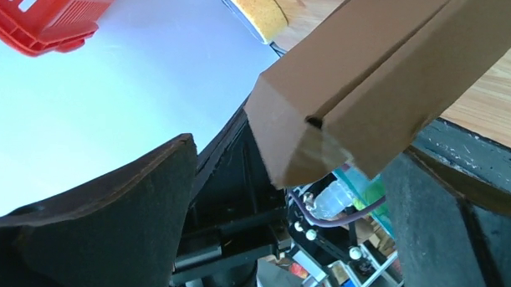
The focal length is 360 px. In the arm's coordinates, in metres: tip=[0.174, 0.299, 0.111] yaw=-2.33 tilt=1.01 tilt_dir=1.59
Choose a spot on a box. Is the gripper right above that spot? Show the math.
Box: pixel (344, 100)
Spot straight below the gripper: (273, 140)
Error right in the picture ≈ 0.005 m
Error up in the picture ≈ 0.037 m
Picture right, in the arm's axes = (cos(yaw), sin(yaw)) = (cos(-2.33), sin(-2.33)) = (-0.688, -0.725)
Picture up, in the arm's axes = (-sin(yaw), cos(yaw)) = (0.725, -0.688)
Move = error right × picture right + error up × picture up = 0.005 × (-0.688, -0.725) + 0.037 × (0.725, -0.688) = (0.023, -0.029) m
Target = tip + move = (0.174, 0.299) + (0.023, -0.029) = (0.197, 0.270) m
Distance to move = √(0.023² + (-0.029)²) = 0.037 m
Lined up (within 0.02 m)? 0.037 ≥ 0.02, so no
